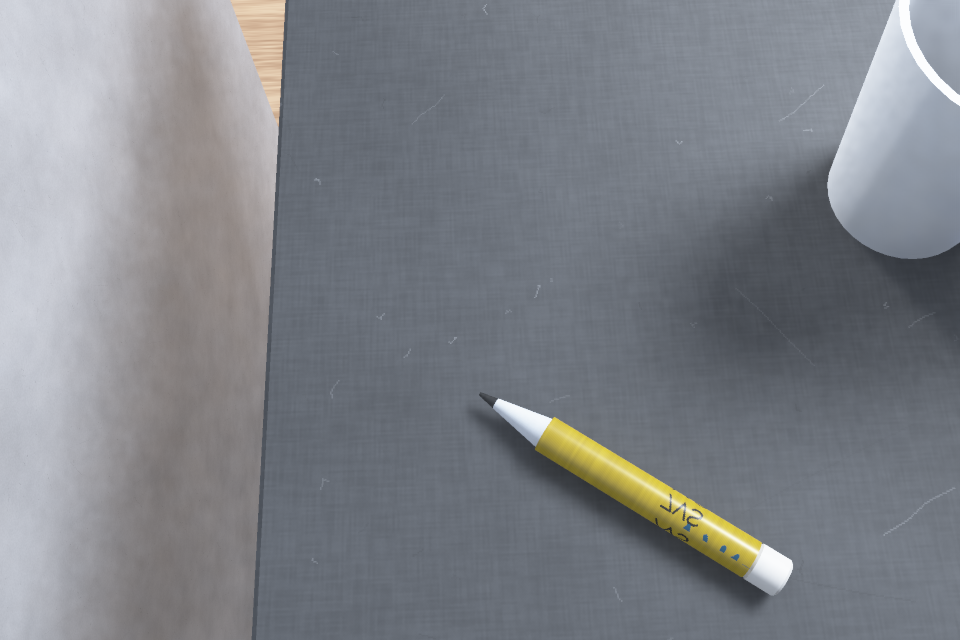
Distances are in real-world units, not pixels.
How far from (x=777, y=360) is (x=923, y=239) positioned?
6.8 centimetres

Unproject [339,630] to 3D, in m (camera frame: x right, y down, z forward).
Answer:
(-0.047, 0.104, 0.311)

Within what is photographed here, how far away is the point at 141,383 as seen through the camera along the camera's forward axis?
60.7 cm

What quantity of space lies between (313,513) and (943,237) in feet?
0.808

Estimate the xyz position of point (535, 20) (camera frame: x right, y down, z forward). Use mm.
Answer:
(24, -130, 405)

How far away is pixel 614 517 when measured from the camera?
324 millimetres

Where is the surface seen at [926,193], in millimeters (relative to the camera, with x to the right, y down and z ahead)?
(149, -42, 310)

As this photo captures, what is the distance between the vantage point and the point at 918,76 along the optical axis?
0.274 meters

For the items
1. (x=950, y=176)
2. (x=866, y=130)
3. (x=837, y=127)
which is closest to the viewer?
(x=950, y=176)

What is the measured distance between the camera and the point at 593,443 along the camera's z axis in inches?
12.69

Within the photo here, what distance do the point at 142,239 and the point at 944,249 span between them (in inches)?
18.96

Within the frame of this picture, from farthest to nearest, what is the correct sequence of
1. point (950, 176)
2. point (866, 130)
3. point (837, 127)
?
1. point (837, 127)
2. point (866, 130)
3. point (950, 176)

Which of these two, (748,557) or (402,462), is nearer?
(748,557)

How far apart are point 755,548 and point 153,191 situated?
1.610ft

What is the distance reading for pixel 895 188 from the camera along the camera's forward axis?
12.56 inches

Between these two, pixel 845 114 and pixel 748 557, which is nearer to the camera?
pixel 748 557

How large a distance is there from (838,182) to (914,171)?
52 mm

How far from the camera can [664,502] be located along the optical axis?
313mm

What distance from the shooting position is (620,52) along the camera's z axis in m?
0.398

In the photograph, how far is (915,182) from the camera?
30.8 centimetres

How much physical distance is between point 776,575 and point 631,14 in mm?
241

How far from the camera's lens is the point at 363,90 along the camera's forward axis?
392 mm
